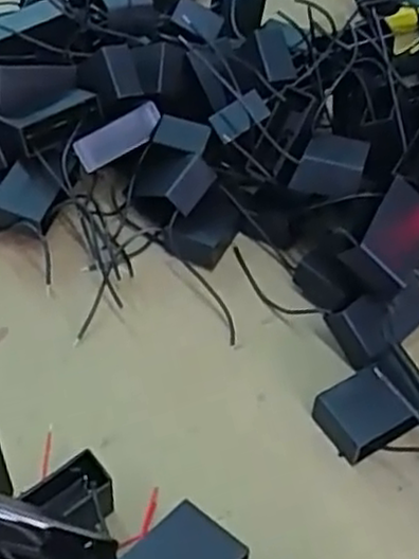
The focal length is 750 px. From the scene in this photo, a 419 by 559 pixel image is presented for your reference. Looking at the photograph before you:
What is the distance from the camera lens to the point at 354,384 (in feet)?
1.08

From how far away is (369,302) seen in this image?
0.34 meters

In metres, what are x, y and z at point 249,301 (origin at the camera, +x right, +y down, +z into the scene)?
(0.020, 0.010, 0.376)

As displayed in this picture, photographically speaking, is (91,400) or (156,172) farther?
(156,172)

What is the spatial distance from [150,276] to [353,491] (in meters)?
0.14

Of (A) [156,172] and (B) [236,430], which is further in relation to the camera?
(A) [156,172]

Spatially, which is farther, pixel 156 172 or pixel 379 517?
pixel 156 172

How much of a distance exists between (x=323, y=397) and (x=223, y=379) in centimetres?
4.7

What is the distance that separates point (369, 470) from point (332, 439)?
19 mm

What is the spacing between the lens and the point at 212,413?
33.8cm

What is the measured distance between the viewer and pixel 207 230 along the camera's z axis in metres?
0.38

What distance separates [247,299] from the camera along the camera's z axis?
37.8cm

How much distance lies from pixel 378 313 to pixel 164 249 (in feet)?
0.40

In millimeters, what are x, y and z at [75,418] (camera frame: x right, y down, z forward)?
(-58, 60, 332)

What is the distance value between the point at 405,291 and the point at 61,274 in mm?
171

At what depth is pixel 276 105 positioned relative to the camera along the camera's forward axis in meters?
0.38

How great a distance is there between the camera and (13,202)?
0.38 m

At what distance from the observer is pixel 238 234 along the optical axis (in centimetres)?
40.2

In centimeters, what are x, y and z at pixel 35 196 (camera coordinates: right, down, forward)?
(-8.8, -4.2, 38.0)

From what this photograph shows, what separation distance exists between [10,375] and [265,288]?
0.434 ft

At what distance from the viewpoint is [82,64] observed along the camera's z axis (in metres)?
0.40
